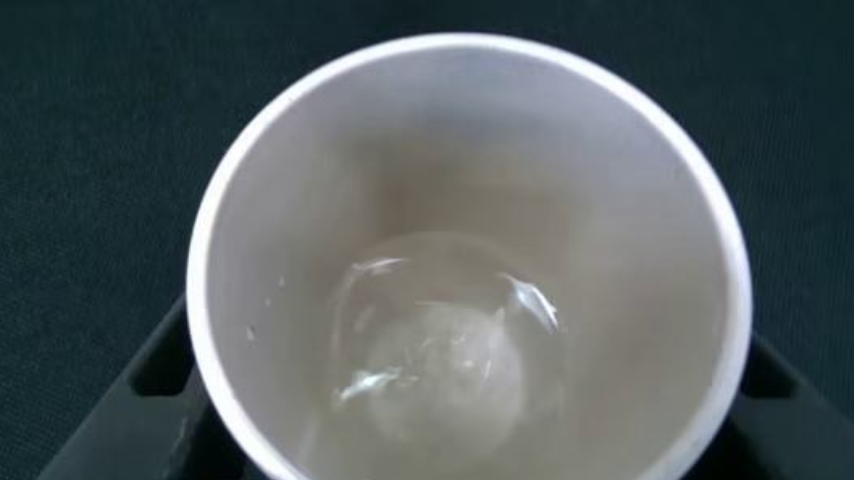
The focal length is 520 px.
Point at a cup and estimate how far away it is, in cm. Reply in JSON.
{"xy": [464, 141], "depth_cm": 10.1}
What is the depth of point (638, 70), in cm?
19.0
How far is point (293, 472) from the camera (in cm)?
6.3
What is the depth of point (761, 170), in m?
0.18
